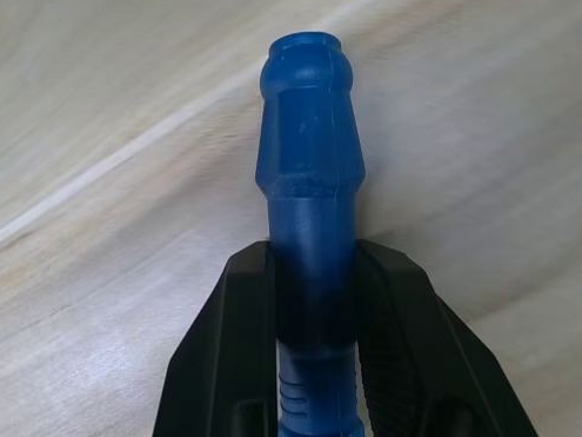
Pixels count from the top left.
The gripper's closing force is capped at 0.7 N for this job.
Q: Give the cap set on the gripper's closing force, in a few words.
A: 0.7 N
Q: Tell me which of the spot at <295, 167> and the spot at <561, 87> sits nearer to the lens.
A: The spot at <295, 167>
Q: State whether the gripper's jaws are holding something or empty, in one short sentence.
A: The jaws appear to be closed around a blue object.
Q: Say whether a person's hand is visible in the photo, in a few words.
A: No, no hand is visible.
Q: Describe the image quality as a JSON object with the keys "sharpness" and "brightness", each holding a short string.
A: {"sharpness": "slightly soft", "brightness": "moderate"}
